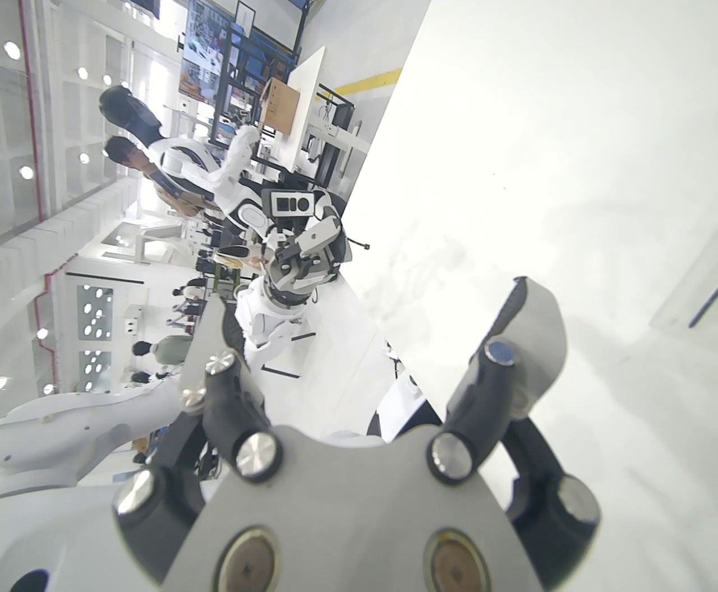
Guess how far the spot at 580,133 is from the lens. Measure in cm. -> approx. 24.2 centimeters
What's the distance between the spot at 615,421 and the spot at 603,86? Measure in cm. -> approx. 29.4 centimeters
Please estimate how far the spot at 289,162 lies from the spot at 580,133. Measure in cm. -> approx. 140.7 centimeters
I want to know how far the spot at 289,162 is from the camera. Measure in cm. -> approx. 139.1 centimeters
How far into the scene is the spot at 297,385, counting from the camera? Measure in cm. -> approx. 248.5 centimeters
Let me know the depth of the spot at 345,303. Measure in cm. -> approx. 188.5 centimeters
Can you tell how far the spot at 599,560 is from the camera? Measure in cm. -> approx. 18.7 centimeters
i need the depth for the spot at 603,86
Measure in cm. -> approx. 23.3 centimeters
